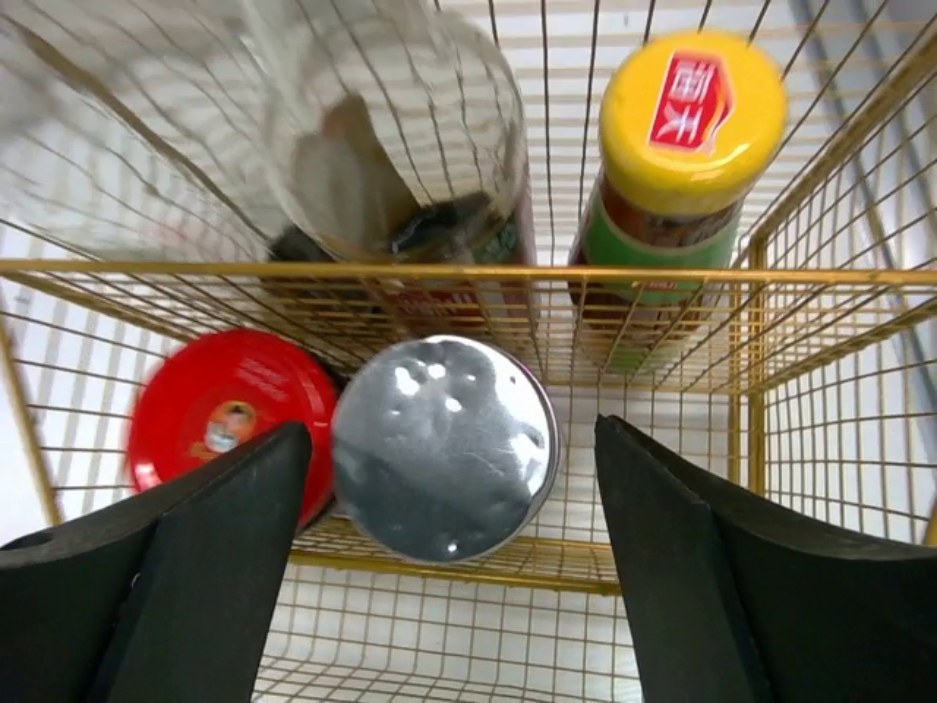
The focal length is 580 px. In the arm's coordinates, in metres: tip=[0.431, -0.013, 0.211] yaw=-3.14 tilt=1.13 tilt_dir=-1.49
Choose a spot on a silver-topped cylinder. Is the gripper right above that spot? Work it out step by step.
Silver-topped cylinder: pixel (444, 447)
Where the gripper would land: (451, 430)
Offset right in the image ≈ 0.000 m
Offset up in the image ≈ -0.005 m
Image right, in the arm's axes = (cos(yaw), sin(yaw)) = (cos(-3.14), sin(-3.14)) = (-1.000, -0.002)
Image up, in the arm's axes = (-sin(yaw), cos(yaw)) = (0.002, -1.000)
Move = offset right × image right + offset up × image up = 0.000 × (-1.000, -0.002) + (-0.005) × (0.002, -1.000) = (0.000, 0.005) m
Goal = tip + move = (0.431, -0.013) + (0.000, 0.005) = (0.431, -0.008) m
Length of the move = √(0.000² + 0.005²) = 0.005 m
Lined up (within 0.02 m)? 0.005 < 0.02, so yes
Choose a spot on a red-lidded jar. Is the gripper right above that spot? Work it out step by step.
Red-lidded jar: pixel (227, 425)
Where the gripper would land: (451, 430)
Offset right in the image ≈ -0.067 m
Offset up in the image ≈ 0.004 m
Image right, in the arm's axes = (cos(yaw), sin(yaw)) = (cos(-3.14), sin(-3.14)) = (-1.000, -0.002)
Image up, in the arm's axes = (-sin(yaw), cos(yaw)) = (0.002, -1.000)
Move = offset right × image right + offset up × image up = -0.067 × (-1.000, -0.002) + 0.004 × (0.002, -1.000) = (0.067, -0.004) m
Goal = tip + move = (0.431, -0.013) + (0.067, -0.004) = (0.498, -0.017) m
Length of the move = √(0.067² + (-0.004)²) = 0.067 m
Lined up (within 0.02 m)? 0.067 ≥ 0.02, so no
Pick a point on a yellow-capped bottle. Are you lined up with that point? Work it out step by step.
Yellow-capped bottle: pixel (688, 117)
Where the gripper would land: (451, 430)
Offset right in the image ≈ 0.054 m
Offset up in the image ≈ 0.048 m
Image right, in the arm's axes = (cos(yaw), sin(yaw)) = (cos(-3.14), sin(-3.14)) = (-1.000, -0.002)
Image up, in the arm's axes = (-sin(yaw), cos(yaw)) = (0.002, -1.000)
Move = offset right × image right + offset up × image up = 0.054 × (-1.000, -0.002) + 0.048 × (0.002, -1.000) = (-0.054, -0.048) m
Goal = tip + move = (0.431, -0.013) + (-0.054, -0.048) = (0.377, -0.061) m
Length of the move = √((-0.054)² + (-0.048)²) = 0.072 m
Lined up (within 0.02 m)? 0.072 ≥ 0.02, so no
